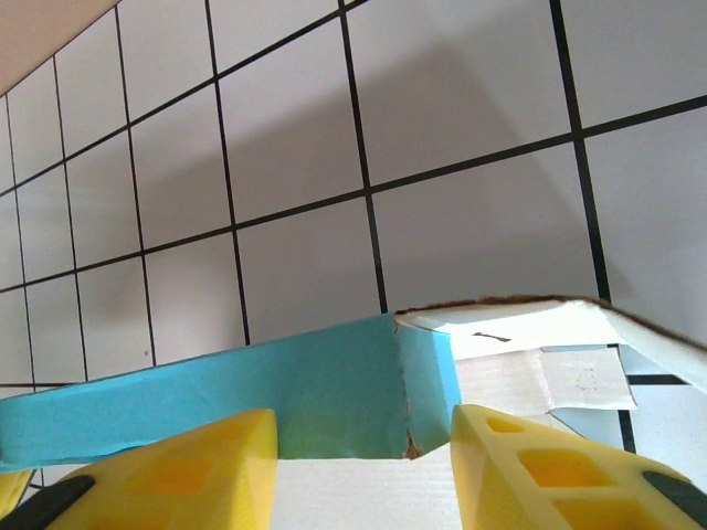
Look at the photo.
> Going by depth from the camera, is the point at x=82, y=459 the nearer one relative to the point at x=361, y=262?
Yes.
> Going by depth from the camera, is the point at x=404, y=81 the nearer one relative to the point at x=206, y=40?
Yes.
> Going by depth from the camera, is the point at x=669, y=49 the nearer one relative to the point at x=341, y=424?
No.
